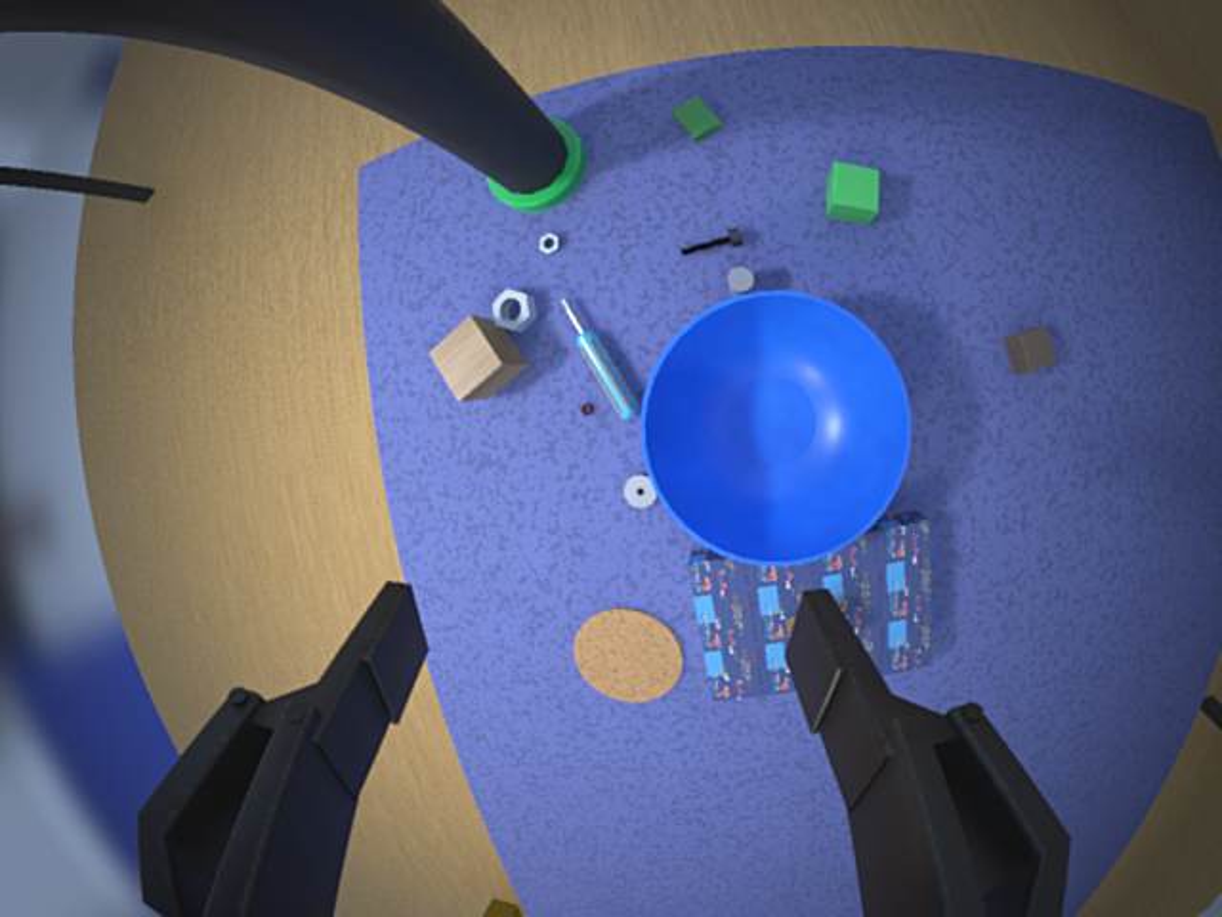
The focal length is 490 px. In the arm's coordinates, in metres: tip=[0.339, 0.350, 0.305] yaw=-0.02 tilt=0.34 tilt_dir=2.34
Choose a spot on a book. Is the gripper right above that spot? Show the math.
Book: pixel (768, 598)
Spot straight below the gripper: (699, 456)
Gap right in the image ≈ 0.062 m
Gap up in the image ≈ -0.108 m
Image right, in the arm's axes = (cos(yaw), sin(yaw)) = (cos(-0.02), sin(-0.02)) = (1.000, -0.020)
Image up, in the arm's axes = (-sin(yaw), cos(yaw)) = (0.020, 1.000)
Move = gap right × image right + gap up × image up = 0.062 × (1.000, -0.020) + (-0.108) × (0.020, 1.000) = (0.060, -0.109) m
Target = tip + move = (0.339, 0.350) + (0.060, -0.109) = (0.399, 0.241) m
Distance to move = √(0.060² + (-0.109)²) = 0.124 m
Lined up (within 0.02 m)? 0.124 ≥ 0.02, so no
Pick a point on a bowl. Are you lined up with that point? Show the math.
Bowl: pixel (776, 428)
Spot straight below the gripper: (699, 456)
Gap right in the image ≈ 0.059 m
Gap up in the image ≈ 0.023 m
Image right, in the arm's axes = (cos(yaw), sin(yaw)) = (cos(-0.02), sin(-0.02)) = (1.000, -0.020)
Image up, in the arm's axes = (-sin(yaw), cos(yaw)) = (0.020, 1.000)
Move = gap right × image right + gap up × image up = 0.059 × (1.000, -0.020) + 0.023 × (0.020, 1.000) = (0.059, 0.022) m
Target = tip + move = (0.339, 0.350) + (0.059, 0.022) = (0.398, 0.372) m
Distance to move = √(0.059² + 0.022²) = 0.063 m
Lined up (within 0.02 m)? 0.063 ≥ 0.02, so no
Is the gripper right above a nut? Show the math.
Nut: pixel (505, 306)
Spot straight below the gripper: (699, 456)
Gap right in the image ≈ -0.169 m
Gap up in the image ≈ 0.122 m
Image right, in the arm's axes = (cos(yaw), sin(yaw)) = (cos(-0.02), sin(-0.02)) = (1.000, -0.020)
Image up, in the arm's axes = (-sin(yaw), cos(yaw)) = (0.020, 1.000)
Move = gap right × image right + gap up × image up = -0.169 × (1.000, -0.020) + 0.122 × (0.020, 1.000) = (-0.167, 0.125) m
Target = tip + move = (0.339, 0.350) + (-0.167, 0.125) = (0.172, 0.475) m
Distance to move = √((-0.167)² + 0.125²) = 0.209 m
Lined up (within 0.02 m)? 0.209 ≥ 0.02, so no
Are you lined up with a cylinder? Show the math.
Cylinder: pixel (741, 281)
Spot straight below the gripper: (699, 456)
Gap right in the image ≈ 0.029 m
Gap up in the image ≈ 0.133 m
Image right, in the arm's axes = (cos(yaw), sin(yaw)) = (cos(-0.02), sin(-0.02)) = (1.000, -0.020)
Image up, in the arm's axes = (-sin(yaw), cos(yaw)) = (0.020, 1.000)
Move = gap right × image right + gap up × image up = 0.029 × (1.000, -0.020) + 0.133 × (0.020, 1.000) = (0.032, 0.132) m
Target = tip + move = (0.339, 0.350) + (0.032, 0.132) = (0.371, 0.482) m
Distance to move = √(0.032² + 0.132²) = 0.136 m
Lined up (within 0.02 m)? 0.136 ≥ 0.02, so no
